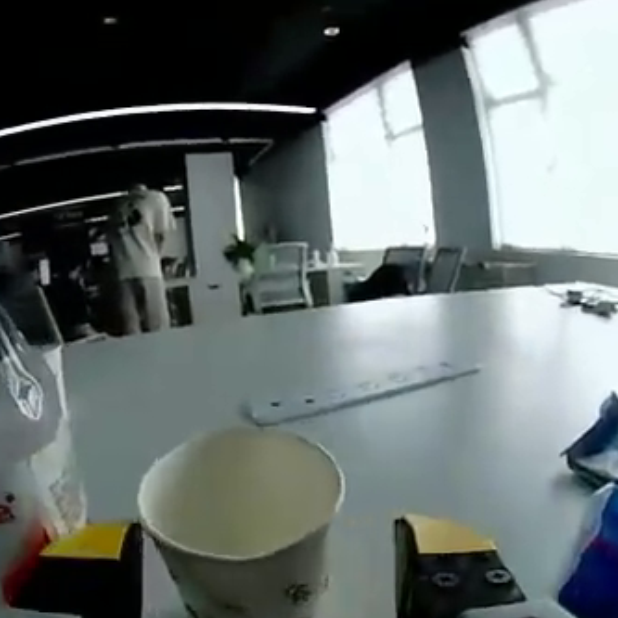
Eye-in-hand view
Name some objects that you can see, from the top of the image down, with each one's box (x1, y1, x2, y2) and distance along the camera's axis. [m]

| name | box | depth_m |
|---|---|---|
| green potted plant | [223, 236, 256, 280] | 3.534 |
| white chair | [249, 241, 314, 314] | 3.217 |
| white ruler | [245, 362, 481, 427] | 0.382 |

